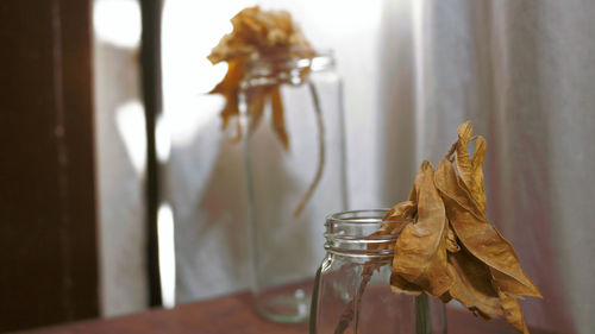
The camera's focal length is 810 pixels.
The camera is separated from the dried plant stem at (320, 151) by 634 millimeters.
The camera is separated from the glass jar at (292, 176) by 641 millimeters.
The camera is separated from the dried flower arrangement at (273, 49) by 623 millimeters.
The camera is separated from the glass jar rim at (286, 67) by 625 millimeters.
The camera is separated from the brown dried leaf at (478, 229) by 428 millimeters.
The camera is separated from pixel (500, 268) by 421 millimeters.
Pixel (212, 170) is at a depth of 765 millimeters.
